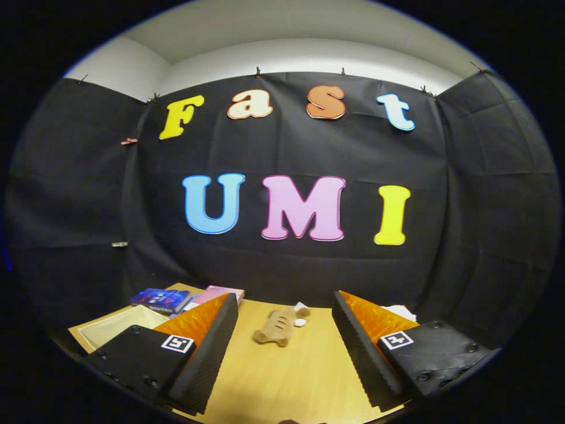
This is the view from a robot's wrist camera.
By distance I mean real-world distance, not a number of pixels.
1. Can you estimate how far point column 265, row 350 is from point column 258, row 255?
18.9 inches.
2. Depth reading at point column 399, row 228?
30.1 inches.
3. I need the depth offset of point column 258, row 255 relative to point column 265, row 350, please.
15.9 inches.
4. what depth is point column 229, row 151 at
33.9 inches.
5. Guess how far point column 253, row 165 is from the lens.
33.2 inches.
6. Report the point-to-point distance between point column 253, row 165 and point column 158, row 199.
23.6 inches.
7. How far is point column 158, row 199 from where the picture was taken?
36.6 inches.
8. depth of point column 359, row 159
31.0 inches.
